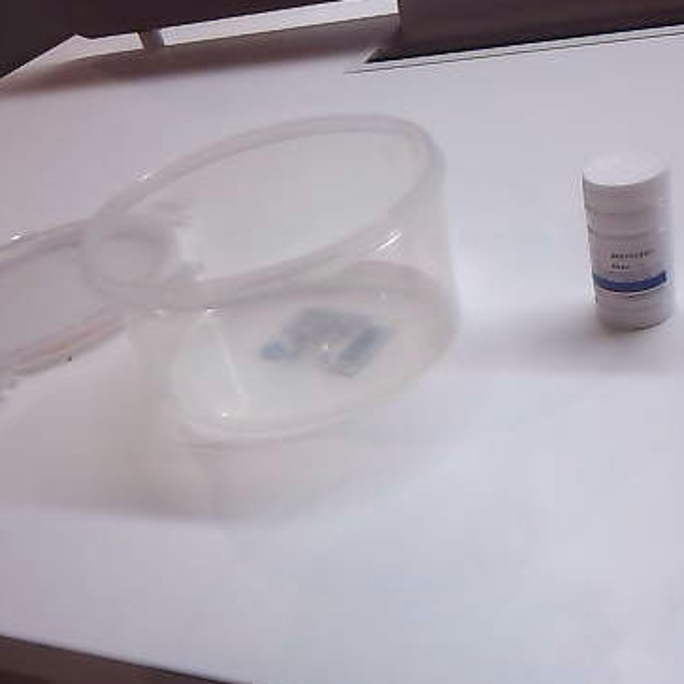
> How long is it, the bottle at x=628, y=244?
6.8cm
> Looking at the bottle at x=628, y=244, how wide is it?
3.1cm
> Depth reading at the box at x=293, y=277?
30.3cm
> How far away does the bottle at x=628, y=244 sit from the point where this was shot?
32.6cm
